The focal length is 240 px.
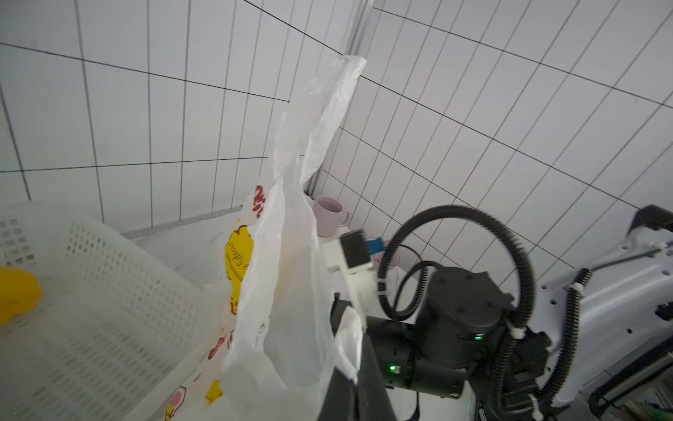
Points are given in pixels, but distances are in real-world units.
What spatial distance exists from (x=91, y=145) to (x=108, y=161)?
0.115 feet

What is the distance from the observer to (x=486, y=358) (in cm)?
21.4

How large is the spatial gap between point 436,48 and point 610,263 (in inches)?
23.54

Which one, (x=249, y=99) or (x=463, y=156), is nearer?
(x=249, y=99)

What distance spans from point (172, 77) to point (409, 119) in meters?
0.574

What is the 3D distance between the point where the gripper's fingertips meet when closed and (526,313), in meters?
0.163

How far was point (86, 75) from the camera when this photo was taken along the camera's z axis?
355 mm

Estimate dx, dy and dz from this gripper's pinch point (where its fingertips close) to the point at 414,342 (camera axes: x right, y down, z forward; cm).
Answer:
(6.3, 6.7, 13.2)

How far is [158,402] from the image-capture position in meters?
0.229

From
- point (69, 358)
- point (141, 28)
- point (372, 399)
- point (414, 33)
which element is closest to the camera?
point (372, 399)

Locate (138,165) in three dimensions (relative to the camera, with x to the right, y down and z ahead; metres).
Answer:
(-0.414, -0.085, 0.466)

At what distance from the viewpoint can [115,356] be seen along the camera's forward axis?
32.1 cm

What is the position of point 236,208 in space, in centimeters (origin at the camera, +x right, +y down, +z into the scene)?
(-33.3, -0.9, 70.5)

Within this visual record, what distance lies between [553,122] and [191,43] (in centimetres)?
77.0

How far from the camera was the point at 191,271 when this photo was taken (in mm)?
463

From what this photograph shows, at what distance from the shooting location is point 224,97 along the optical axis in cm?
53.0

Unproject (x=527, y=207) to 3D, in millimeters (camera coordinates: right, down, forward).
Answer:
(450, -10, 594)

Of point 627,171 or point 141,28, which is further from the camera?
point 627,171

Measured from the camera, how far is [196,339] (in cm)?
32.5

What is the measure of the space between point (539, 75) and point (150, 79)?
79.3 cm

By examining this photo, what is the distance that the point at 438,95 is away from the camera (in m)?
0.649

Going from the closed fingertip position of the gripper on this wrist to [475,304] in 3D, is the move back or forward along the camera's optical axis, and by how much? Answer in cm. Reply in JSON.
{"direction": "forward", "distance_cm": 9.5}

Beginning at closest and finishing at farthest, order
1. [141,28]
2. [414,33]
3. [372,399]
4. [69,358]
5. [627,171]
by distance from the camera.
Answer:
[372,399]
[69,358]
[141,28]
[627,171]
[414,33]

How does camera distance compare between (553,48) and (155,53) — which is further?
(553,48)

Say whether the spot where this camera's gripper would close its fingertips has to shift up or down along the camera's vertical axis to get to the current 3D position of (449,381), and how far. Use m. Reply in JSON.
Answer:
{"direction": "down", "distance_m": 0.095}

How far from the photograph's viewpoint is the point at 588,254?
55.0 cm

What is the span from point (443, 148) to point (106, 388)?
2.552 ft
